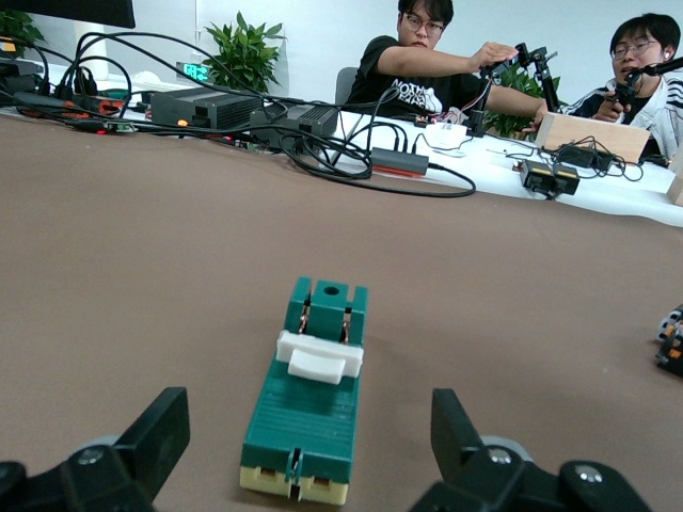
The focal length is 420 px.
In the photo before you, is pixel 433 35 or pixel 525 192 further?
pixel 433 35

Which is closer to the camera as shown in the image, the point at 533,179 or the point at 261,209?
the point at 261,209

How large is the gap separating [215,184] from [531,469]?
0.46 meters

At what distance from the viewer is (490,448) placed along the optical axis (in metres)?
0.11

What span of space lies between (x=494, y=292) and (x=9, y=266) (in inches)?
14.55

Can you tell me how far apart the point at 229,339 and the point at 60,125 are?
58.9cm

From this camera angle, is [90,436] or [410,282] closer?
[90,436]

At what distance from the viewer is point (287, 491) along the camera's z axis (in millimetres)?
167

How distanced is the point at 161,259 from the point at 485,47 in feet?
4.06

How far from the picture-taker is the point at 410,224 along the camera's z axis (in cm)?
46.6

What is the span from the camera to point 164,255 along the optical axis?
331 mm

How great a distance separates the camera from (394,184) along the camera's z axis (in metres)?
0.59

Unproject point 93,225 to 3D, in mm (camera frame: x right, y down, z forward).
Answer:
(-219, -31, 358)

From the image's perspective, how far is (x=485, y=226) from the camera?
1.615ft

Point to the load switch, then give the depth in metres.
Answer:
(308,400), 0.179 metres

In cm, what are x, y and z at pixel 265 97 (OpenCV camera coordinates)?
(-15.1, -31.2, 78.8)

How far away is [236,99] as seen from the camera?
76.4 centimetres

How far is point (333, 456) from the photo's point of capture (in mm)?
157
